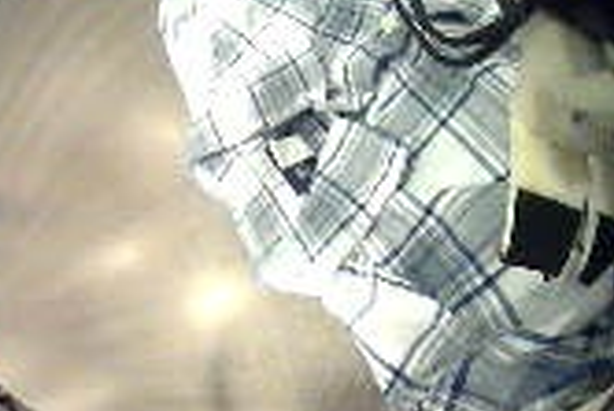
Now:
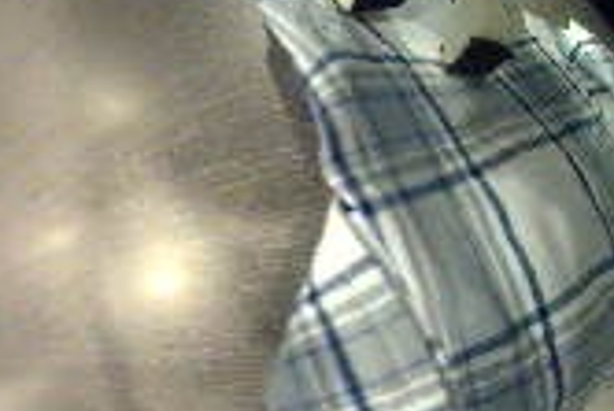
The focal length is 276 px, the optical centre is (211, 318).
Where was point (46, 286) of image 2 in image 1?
[128, 254]
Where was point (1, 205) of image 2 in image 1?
[103, 212]
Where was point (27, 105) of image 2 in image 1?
[116, 158]
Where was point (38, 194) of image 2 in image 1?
[126, 205]
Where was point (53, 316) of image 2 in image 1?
[131, 271]
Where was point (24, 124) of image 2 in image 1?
[115, 168]
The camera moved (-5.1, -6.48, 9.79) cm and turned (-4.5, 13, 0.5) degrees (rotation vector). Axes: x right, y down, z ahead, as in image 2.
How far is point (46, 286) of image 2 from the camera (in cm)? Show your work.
In image 1: (128, 254)
Lens distortion: too large to triangulate
Depth ≈ 13.3 cm
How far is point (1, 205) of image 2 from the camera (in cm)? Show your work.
In image 1: (103, 212)
Lens distortion: too large to triangulate
Depth ≈ 12.5 cm
